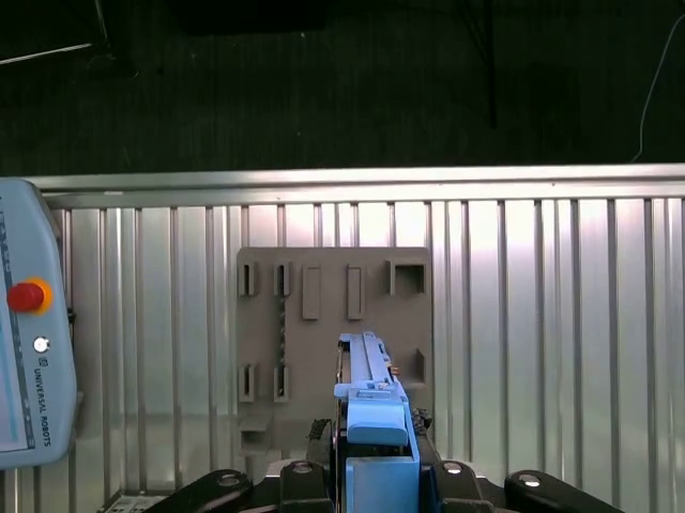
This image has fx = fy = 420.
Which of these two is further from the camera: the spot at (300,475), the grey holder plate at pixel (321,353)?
The grey holder plate at pixel (321,353)
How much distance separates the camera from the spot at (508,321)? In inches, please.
17.9 inches
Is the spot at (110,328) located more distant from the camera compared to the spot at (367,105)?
No
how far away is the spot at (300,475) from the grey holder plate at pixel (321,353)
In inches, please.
13.7 inches
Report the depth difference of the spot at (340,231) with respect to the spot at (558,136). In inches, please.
-31.4 inches
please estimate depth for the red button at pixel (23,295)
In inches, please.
15.9 inches
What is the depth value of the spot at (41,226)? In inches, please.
16.6 inches
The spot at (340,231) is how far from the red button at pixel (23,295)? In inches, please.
12.5 inches
